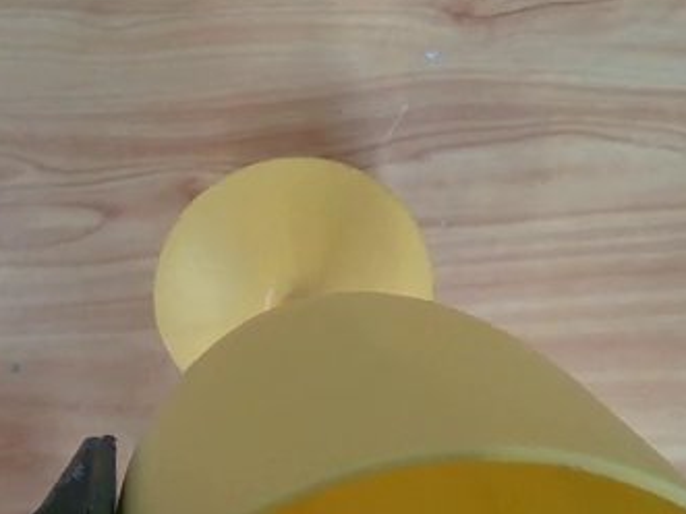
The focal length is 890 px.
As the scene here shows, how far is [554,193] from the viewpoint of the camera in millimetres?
304

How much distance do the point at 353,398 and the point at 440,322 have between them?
0.031 meters

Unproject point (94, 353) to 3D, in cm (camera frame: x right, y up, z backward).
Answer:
(-8.4, -3.2, -29.3)

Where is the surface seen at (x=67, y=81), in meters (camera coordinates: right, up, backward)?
(-0.086, 0.055, -0.273)

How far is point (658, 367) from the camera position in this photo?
0.323m

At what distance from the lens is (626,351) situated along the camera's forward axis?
0.320 metres

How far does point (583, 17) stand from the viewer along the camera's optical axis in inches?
11.50

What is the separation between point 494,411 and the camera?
0.320 feet

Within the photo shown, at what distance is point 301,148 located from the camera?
28.8 cm

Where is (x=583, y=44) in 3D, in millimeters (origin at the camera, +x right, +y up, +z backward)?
(70, 63, -294)

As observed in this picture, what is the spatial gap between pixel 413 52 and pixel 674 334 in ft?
0.424

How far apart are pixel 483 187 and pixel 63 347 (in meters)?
0.147

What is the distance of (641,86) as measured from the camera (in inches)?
11.80

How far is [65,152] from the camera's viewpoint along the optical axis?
10.91 inches

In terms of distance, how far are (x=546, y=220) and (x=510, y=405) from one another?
21.1cm

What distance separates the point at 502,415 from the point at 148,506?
0.041 m

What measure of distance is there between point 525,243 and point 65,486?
21.7 centimetres

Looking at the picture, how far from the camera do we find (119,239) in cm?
28.6
